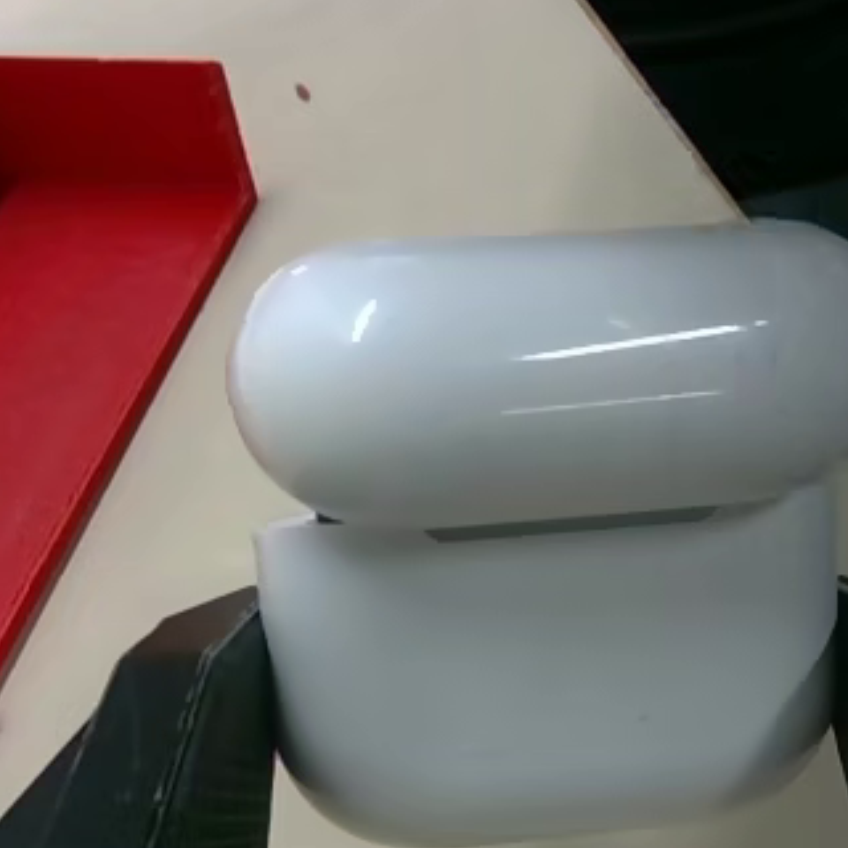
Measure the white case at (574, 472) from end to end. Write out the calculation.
Real size ≈ 4.8 cm
Opposite edges: (560, 237), (596, 829)
Size in pixels = sqrt((596 - 560)^2 + (829 - 237)^2) = 593 px
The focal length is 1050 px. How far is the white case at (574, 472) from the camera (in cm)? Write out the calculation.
Distance = focal length * real size / size in pixels = 1050 * 4.8 / 593 = 8.5 cm
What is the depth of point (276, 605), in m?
0.088
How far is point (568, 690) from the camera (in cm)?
8.6
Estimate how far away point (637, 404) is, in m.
0.075
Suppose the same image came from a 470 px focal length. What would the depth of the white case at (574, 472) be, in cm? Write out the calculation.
Distance = focal length * real size / size in pixels = 470 * 4.8 / 593 = 3.8 cm
